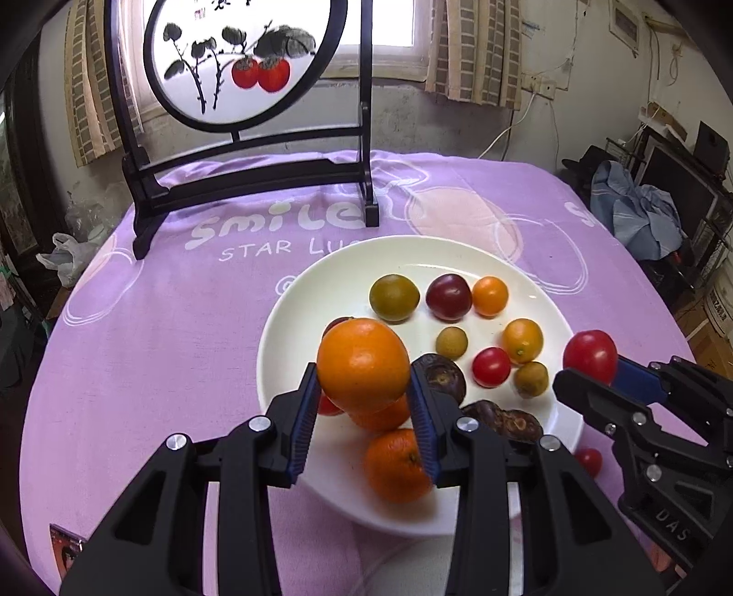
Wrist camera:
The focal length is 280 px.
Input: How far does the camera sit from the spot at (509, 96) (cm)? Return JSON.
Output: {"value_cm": 62.9}
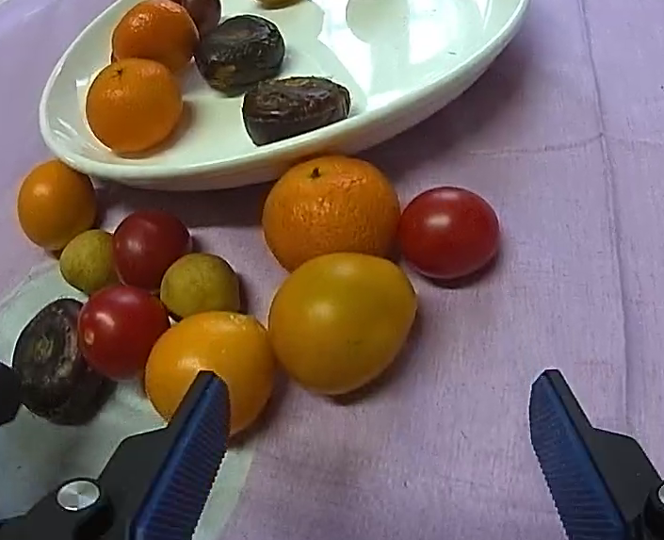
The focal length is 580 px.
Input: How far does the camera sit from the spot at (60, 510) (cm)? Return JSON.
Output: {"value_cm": 7.5}
